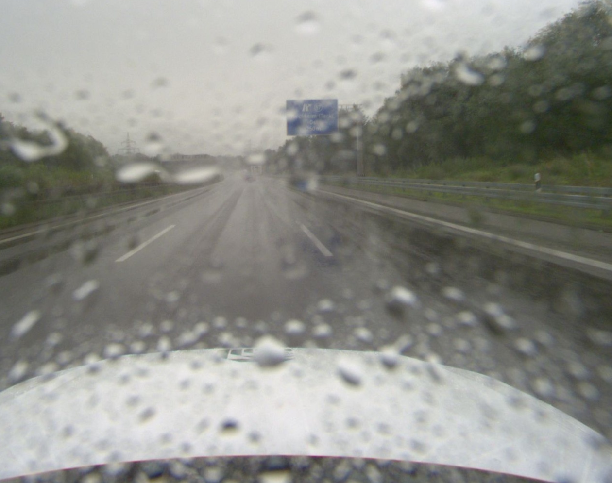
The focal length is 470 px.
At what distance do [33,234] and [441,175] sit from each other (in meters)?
29.4

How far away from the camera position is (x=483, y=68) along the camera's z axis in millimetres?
51526

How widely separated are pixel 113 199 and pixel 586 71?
29.8 m

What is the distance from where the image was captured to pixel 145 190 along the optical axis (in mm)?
31243

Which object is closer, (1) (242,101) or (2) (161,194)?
(2) (161,194)

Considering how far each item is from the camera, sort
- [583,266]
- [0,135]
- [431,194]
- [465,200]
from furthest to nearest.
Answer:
1. [431,194]
2. [465,200]
3. [0,135]
4. [583,266]

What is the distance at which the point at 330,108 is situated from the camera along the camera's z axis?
1928 inches

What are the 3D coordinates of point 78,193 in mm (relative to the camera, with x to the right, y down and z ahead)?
(-10639, -2181, 20744)

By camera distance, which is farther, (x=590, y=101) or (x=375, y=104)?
(x=375, y=104)

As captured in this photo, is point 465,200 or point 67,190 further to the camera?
point 465,200

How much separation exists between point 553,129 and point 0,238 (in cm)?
3669

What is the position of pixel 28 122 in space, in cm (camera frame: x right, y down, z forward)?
(-782, -327, 1205)

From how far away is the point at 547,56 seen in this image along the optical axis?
3637cm

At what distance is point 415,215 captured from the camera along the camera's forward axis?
52.5ft

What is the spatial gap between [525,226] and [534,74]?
25185 mm

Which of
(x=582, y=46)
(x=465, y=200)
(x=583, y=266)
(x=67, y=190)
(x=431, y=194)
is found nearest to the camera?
(x=583, y=266)

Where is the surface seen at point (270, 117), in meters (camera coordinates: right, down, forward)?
(-3.93, -13.00, 48.37)

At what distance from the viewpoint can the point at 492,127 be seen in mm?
39985

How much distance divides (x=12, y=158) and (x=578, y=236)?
14.0 m

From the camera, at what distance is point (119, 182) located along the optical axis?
1121 inches

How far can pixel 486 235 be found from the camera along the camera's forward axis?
11.3 meters

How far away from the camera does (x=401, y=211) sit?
58.2ft

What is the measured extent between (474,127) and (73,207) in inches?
1616
